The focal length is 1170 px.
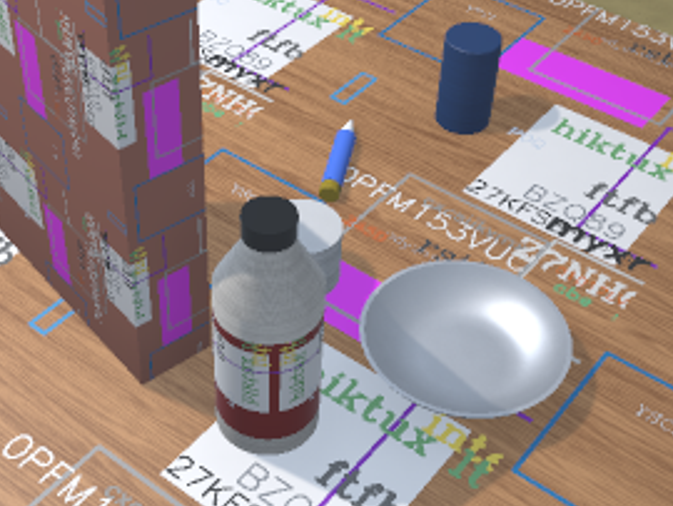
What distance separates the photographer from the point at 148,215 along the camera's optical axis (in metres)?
0.631

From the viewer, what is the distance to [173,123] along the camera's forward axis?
60.3 centimetres

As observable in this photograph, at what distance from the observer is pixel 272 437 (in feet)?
2.203

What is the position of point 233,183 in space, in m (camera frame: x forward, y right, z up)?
(0.857, -0.076, 0.051)

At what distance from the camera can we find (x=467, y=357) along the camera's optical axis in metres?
0.739

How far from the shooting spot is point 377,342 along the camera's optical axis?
2.399 feet

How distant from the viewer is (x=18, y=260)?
788 mm

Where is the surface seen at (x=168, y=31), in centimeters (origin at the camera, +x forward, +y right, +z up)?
(56.5, -8.2, 10.8)

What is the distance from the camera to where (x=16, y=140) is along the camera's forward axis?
27.63 inches

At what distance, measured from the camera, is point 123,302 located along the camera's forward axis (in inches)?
26.68

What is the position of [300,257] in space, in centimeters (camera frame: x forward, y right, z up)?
(60.8, -1.9, -0.2)

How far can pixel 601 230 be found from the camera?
83.7 cm
